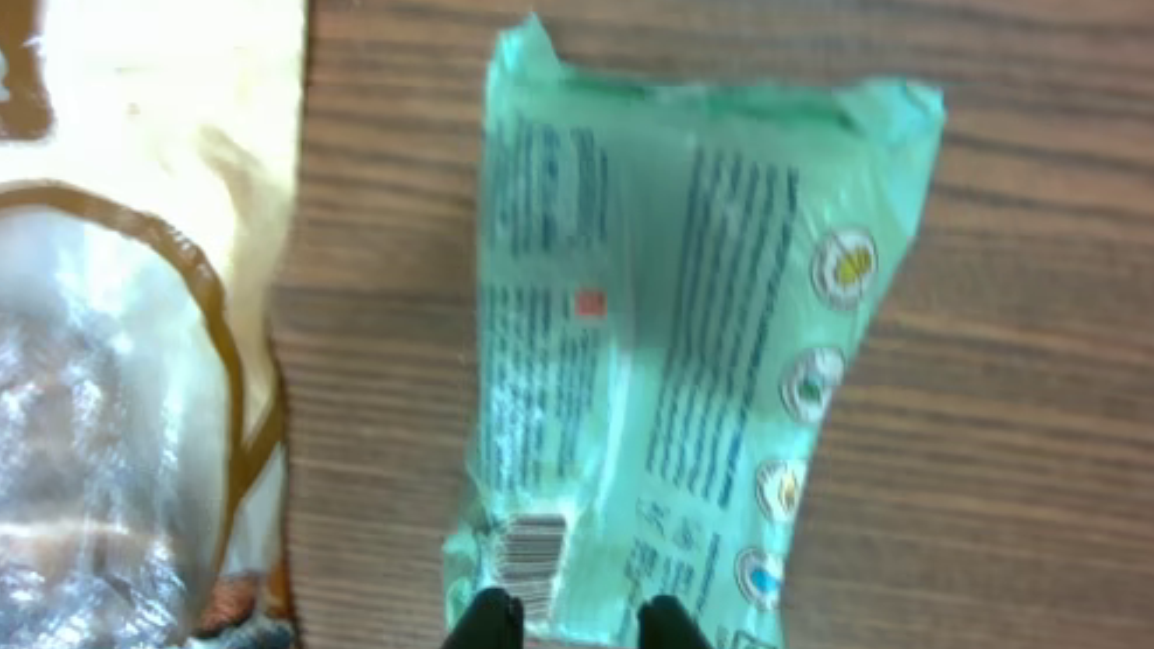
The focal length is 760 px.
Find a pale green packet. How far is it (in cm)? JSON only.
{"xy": [624, 379], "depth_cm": 13.3}
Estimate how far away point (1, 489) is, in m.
0.152
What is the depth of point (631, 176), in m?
0.117
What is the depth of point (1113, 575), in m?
0.162
